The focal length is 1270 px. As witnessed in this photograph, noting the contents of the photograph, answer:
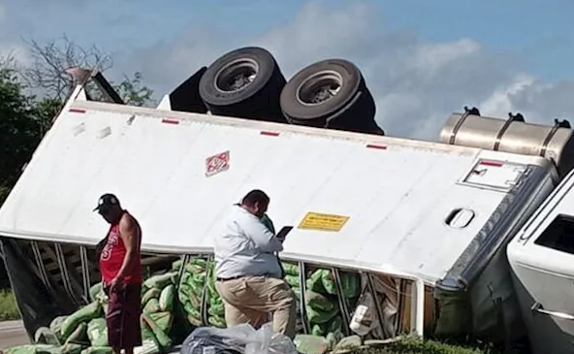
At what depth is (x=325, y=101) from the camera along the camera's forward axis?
13437mm

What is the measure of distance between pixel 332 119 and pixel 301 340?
3047 millimetres

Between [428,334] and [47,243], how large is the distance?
456 centimetres

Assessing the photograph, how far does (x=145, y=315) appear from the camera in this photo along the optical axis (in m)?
12.0

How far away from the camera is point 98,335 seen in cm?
1183

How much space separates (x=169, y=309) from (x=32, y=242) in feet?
7.09

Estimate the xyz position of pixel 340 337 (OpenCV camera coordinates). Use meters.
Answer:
(0.49, 1.45, 11.39)

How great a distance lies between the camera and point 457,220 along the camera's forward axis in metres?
11.0

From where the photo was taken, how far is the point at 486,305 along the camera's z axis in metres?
10.8

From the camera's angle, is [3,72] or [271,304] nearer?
[271,304]

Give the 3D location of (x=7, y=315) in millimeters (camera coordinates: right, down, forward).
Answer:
(-4438, 2209, 20409)

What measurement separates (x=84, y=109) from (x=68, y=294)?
2.00 meters

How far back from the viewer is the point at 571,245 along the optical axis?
35.0 ft

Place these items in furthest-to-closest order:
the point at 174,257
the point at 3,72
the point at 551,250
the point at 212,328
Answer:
1. the point at 3,72
2. the point at 174,257
3. the point at 551,250
4. the point at 212,328

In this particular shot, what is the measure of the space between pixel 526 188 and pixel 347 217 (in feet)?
5.44

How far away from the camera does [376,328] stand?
36.7 feet

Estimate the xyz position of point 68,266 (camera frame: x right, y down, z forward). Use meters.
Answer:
(-2.29, 0.94, 13.45)

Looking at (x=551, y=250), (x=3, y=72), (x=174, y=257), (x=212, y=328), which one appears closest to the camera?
(x=212, y=328)

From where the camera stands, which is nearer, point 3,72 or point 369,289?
point 369,289

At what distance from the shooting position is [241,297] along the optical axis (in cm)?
927

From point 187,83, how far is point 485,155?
13.4 ft

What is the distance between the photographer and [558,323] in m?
10.5

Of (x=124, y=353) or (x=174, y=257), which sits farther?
(x=174, y=257)
